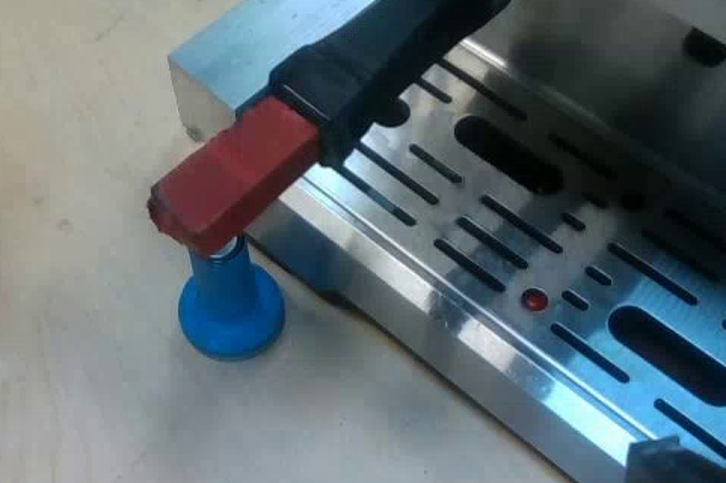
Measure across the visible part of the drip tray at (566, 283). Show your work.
Physical span ≈ 12.9 cm
Edge pixels: (469, 393), (641, 160)
Apparent span = √((641 - 469)² + (393 - 160)²) = 290 px
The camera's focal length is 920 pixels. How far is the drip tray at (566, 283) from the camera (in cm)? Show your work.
Distance = focal length · physical span / apparent span = 920 · 12.9 / 290 = 40.9 cm
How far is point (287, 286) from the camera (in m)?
0.457
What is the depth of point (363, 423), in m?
0.421
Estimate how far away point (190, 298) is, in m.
0.440
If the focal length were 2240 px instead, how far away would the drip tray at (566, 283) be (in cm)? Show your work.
Distance = focal length · physical span / apparent span = 2240 · 12.9 / 290 = 99.6 cm
